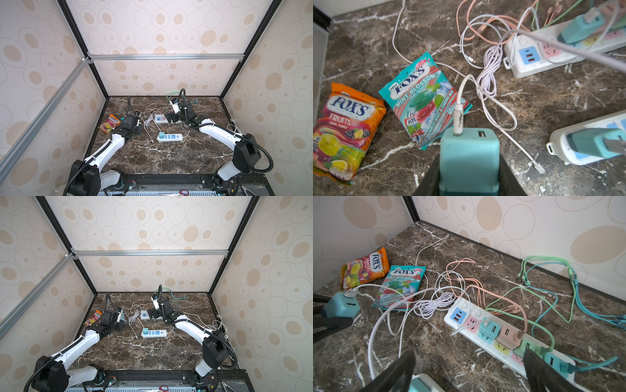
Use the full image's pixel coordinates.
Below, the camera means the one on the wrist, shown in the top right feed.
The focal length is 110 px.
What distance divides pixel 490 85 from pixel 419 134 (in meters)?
0.170

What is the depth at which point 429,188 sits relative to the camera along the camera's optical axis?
2.44 inches

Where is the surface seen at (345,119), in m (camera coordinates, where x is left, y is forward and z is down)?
(0.239, 0.212, 0.039)

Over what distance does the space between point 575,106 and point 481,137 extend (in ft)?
0.812

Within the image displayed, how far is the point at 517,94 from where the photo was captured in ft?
0.759

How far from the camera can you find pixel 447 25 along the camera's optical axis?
0.955ft

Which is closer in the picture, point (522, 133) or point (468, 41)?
point (522, 133)

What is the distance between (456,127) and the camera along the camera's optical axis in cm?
7.5

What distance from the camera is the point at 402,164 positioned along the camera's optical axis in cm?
21.4

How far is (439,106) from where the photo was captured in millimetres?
205

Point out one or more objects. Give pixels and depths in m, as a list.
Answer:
- teal plug [468, 152]: 0.070 m

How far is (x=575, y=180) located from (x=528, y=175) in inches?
3.04

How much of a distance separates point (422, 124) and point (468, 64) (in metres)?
0.156

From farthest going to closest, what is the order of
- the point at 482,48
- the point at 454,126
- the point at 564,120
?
1. the point at 482,48
2. the point at 564,120
3. the point at 454,126

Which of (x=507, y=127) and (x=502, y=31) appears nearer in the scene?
(x=507, y=127)

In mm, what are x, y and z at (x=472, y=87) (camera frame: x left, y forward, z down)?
(-9, 243, -22)

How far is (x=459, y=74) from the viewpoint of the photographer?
0.831 feet

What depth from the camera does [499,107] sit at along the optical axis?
227 mm
